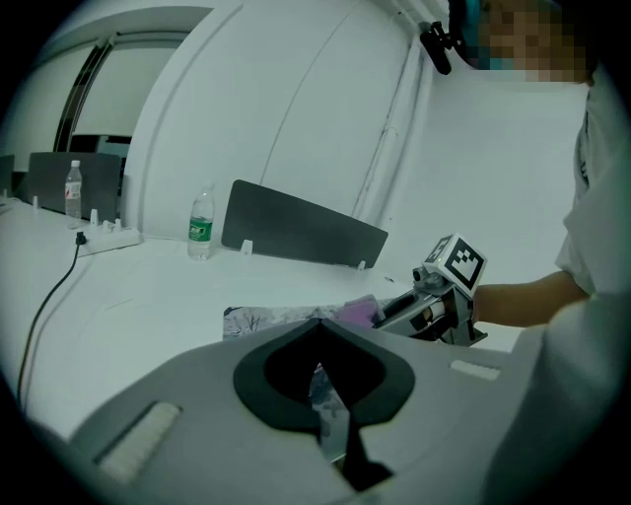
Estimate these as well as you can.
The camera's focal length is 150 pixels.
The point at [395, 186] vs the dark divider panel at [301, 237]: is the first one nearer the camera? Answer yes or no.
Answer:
No.
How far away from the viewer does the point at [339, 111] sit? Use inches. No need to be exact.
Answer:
Approximately 22 in.
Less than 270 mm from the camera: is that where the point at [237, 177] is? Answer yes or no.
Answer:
No.
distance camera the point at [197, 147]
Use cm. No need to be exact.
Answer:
Approximately 39 cm.
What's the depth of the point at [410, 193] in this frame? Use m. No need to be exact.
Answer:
Approximately 0.87 m.
